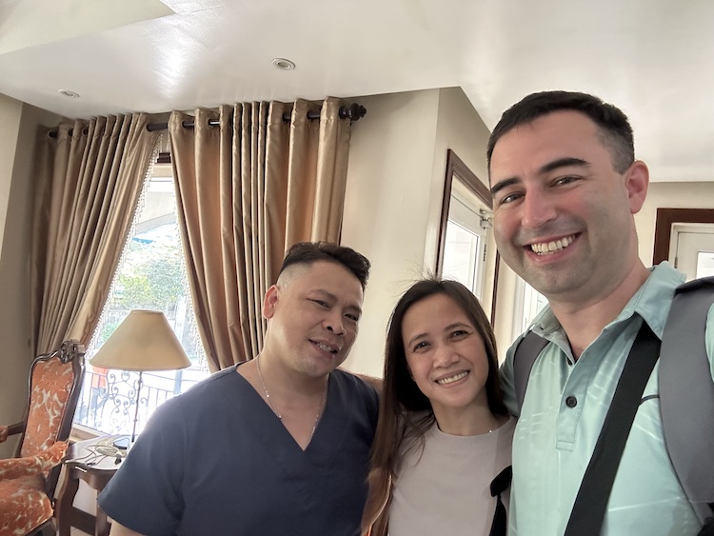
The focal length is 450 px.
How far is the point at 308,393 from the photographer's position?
129 centimetres

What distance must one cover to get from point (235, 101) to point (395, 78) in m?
0.93

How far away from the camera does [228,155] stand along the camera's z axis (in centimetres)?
246

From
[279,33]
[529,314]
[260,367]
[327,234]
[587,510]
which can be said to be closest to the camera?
[587,510]

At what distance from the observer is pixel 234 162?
94.5 inches

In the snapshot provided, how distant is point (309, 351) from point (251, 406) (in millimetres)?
205

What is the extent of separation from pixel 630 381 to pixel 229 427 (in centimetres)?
90

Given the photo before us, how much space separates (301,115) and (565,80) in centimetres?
120

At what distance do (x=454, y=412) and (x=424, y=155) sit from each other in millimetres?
1293

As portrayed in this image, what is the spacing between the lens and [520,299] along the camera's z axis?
3.77 meters

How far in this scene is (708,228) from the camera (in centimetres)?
304

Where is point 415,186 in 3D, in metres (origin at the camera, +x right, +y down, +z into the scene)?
(0.27, -0.38, 2.11)

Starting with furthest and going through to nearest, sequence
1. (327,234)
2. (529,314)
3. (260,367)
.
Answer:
(529,314), (327,234), (260,367)

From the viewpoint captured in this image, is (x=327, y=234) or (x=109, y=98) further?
(x=109, y=98)

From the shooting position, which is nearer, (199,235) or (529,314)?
(199,235)

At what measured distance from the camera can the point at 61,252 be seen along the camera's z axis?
2.96 m

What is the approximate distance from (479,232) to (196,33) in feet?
6.82

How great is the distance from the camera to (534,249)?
779mm

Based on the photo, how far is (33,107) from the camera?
3061 millimetres

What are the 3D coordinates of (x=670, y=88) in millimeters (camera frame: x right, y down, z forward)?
(1291, -741, 1873)

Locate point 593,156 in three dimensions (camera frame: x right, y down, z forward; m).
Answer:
(0.40, -0.19, 0.76)

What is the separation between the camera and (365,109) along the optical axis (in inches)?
88.5

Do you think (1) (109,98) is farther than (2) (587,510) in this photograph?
Yes
